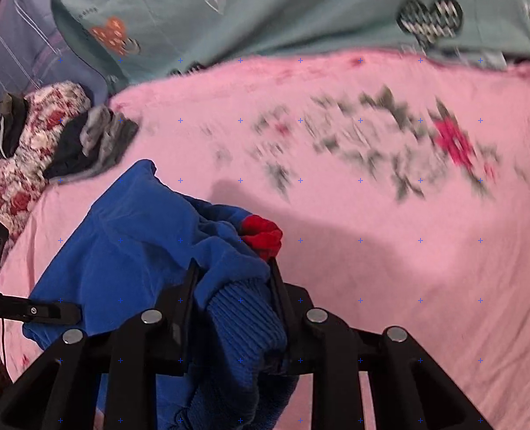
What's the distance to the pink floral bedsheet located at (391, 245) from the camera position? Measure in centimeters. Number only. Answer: 24.0
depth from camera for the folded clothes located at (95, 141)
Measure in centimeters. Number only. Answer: 46.1
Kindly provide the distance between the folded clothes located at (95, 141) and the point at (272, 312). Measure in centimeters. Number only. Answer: 54.2
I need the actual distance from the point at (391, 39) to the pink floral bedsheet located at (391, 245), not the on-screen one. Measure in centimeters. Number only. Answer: 38.8
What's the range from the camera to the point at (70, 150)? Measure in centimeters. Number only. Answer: 46.0
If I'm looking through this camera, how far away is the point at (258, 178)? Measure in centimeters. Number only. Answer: 34.0
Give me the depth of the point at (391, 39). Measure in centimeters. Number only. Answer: 37.6
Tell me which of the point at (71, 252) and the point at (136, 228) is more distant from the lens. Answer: point at (71, 252)
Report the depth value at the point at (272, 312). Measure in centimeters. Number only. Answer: 9.0
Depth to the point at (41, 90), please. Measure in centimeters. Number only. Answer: 58.9
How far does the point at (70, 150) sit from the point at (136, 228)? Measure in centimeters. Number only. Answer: 47.0
